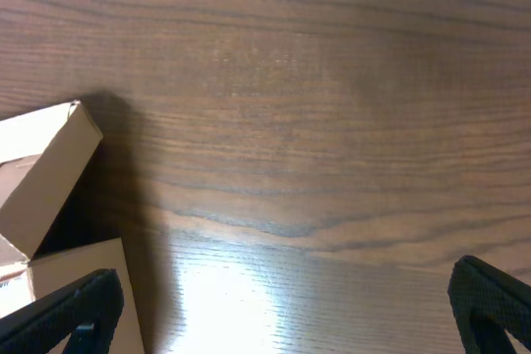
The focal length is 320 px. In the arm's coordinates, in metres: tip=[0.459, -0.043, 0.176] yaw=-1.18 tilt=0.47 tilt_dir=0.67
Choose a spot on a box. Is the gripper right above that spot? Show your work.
Box: pixel (28, 152)
Where the gripper would land: (304, 220)
Offset right in the image ≈ -0.272 m
Offset up in the image ≈ 0.059 m
Image right, in the arm's axes = (cos(yaw), sin(yaw)) = (cos(-1.18), sin(-1.18)) = (0.381, -0.925)
Image up, in the arm's axes = (-sin(yaw), cos(yaw)) = (0.925, 0.381)
Move = offset right * image right + offset up * image up = -0.272 * (0.381, -0.925) + 0.059 * (0.925, 0.381) = (-0.049, 0.274) m
Target = tip + move = (0.459, -0.043) + (-0.049, 0.274) = (0.410, 0.231) m
Distance to move = sqrt((-0.049)^2 + 0.274^2) = 0.278 m
Lined up (within 0.02 m)? 0.278 >= 0.02, so no
